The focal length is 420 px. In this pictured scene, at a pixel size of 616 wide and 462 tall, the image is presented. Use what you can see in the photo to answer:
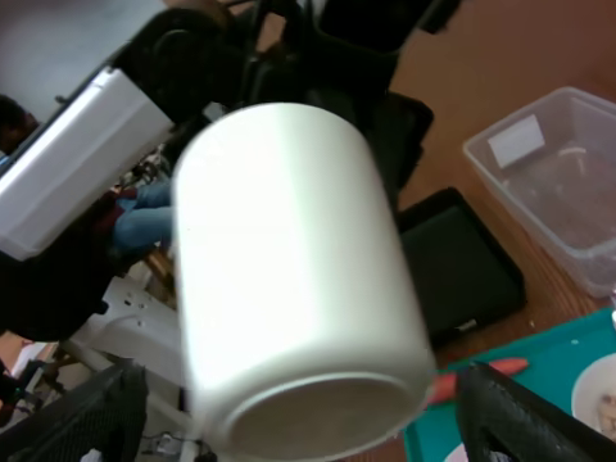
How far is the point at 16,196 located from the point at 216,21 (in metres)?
0.19

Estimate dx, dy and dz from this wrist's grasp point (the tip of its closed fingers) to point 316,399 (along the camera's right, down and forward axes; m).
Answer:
(0.004, -0.002, -0.014)

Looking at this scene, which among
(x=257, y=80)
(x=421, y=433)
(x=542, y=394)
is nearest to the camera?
(x=257, y=80)

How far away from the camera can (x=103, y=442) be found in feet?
0.25

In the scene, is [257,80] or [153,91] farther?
[153,91]

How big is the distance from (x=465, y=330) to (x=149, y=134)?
0.46m

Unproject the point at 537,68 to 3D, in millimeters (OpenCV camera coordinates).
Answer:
(444, -315, 807)

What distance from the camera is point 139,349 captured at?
0.40 meters

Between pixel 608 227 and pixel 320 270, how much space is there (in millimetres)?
612

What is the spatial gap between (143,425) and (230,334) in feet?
0.11

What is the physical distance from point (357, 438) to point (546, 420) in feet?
0.15

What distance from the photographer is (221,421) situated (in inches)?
3.25

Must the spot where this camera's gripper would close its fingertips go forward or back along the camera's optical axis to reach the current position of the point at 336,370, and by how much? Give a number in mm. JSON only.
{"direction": "back", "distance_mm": 19}

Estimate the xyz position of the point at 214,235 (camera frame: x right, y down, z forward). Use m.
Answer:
(-0.022, 0.001, 0.096)

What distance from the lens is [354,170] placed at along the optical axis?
4.31 inches

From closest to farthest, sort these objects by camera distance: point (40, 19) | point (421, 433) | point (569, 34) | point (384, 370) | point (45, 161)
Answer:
1. point (384, 370)
2. point (45, 161)
3. point (421, 433)
4. point (569, 34)
5. point (40, 19)

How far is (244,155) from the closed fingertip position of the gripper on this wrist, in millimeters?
56

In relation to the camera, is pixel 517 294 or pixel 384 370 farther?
pixel 517 294

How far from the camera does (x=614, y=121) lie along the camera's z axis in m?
0.57

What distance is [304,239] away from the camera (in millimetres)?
90

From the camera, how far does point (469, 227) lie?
0.69 m

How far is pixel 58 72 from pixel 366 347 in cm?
368.6

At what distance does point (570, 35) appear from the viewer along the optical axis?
771 millimetres

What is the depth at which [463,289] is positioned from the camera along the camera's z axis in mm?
610

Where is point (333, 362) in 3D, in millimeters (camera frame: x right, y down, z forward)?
(4, 24, 75)

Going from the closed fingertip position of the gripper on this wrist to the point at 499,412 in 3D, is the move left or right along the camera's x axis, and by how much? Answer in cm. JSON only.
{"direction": "right", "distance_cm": 3.7}

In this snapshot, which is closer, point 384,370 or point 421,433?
point 384,370
